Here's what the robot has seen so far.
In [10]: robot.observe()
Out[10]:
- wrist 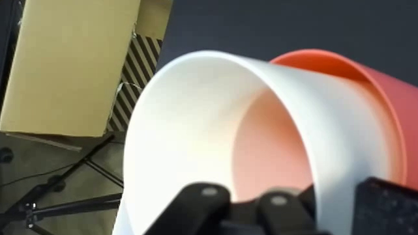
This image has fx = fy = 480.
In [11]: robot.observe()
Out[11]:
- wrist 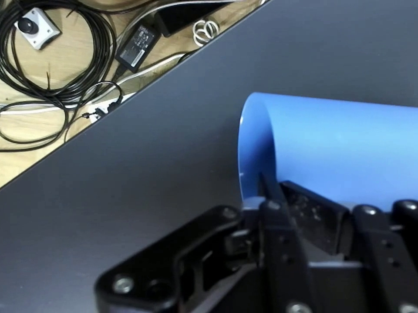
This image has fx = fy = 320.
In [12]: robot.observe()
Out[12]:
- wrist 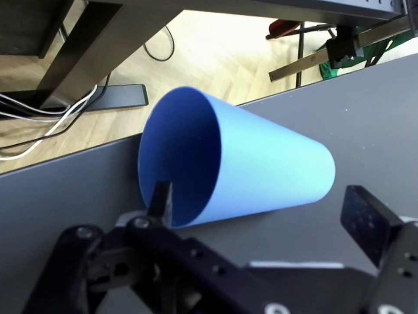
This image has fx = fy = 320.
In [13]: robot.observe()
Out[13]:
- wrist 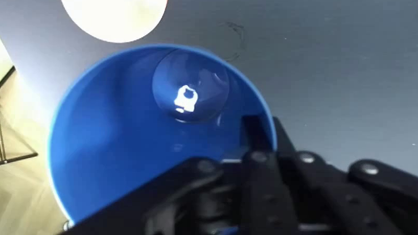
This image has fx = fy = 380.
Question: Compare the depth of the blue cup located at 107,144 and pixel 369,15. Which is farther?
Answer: Pixel 369,15 is the more distant one.

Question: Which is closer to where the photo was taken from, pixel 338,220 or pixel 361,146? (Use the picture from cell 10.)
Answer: It looks like pixel 338,220 is nearer.

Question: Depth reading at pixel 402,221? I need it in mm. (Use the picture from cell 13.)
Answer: 116 mm.

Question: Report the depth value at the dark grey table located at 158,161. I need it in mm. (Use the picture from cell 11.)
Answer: The dark grey table located at 158,161 sits about 241 mm away.

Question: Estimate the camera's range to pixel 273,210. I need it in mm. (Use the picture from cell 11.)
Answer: 123 mm.

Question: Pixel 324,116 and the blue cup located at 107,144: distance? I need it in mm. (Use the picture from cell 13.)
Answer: Roughly 436 mm in a straight line.

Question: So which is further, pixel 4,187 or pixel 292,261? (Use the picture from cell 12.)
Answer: Pixel 292,261 is the farther one.

